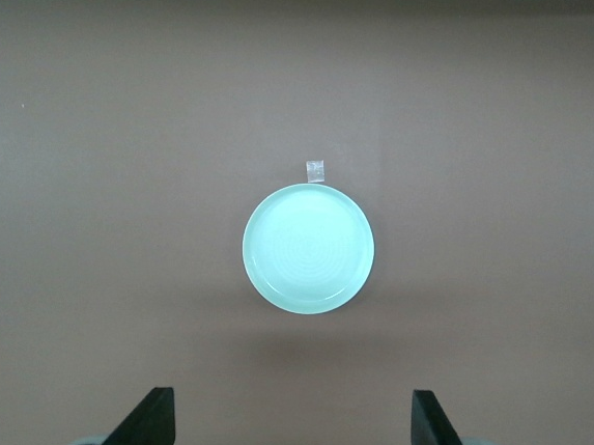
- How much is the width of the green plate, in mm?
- 186 mm.
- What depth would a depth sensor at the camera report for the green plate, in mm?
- 583 mm.
